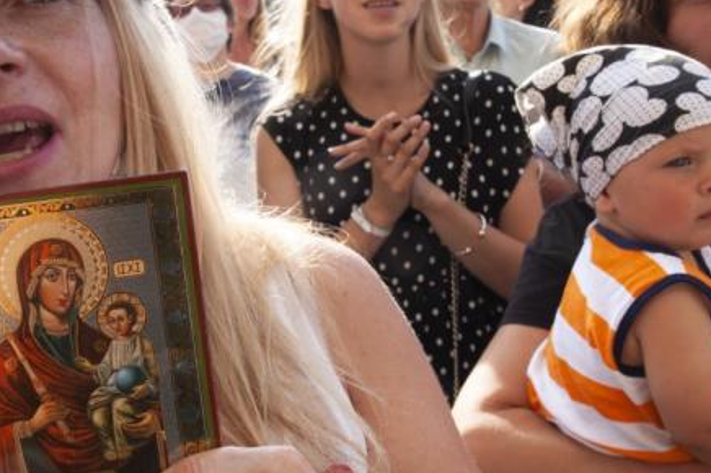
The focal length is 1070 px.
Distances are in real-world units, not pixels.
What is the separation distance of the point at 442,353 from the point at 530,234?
0.49 m

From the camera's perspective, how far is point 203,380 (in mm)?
1188

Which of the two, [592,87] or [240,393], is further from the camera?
[592,87]

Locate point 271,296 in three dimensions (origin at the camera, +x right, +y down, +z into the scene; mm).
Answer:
(-126, 89, 1584)

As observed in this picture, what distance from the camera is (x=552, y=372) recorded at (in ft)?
7.13

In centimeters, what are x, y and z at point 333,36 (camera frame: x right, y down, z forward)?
(-8, -72, 388)

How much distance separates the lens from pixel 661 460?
2144mm

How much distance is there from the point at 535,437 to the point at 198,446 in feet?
3.70

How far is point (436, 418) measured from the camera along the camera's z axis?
161 centimetres

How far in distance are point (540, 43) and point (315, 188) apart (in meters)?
2.05

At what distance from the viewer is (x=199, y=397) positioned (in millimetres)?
1187

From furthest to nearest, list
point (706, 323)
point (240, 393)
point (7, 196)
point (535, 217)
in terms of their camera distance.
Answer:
point (535, 217) → point (706, 323) → point (240, 393) → point (7, 196)

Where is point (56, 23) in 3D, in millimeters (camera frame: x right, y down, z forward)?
(-417, -296, 1480)

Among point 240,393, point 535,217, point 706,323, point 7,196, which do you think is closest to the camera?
point 7,196

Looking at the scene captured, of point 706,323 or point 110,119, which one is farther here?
point 706,323

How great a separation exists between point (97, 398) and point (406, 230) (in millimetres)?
2354

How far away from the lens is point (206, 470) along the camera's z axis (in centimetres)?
115

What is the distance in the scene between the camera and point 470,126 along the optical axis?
360 centimetres

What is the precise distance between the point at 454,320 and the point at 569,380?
51.0 inches

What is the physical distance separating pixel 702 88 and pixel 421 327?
4.95ft

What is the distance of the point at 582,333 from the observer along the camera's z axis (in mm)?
2076

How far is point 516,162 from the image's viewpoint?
3567 millimetres

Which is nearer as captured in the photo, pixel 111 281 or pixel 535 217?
pixel 111 281
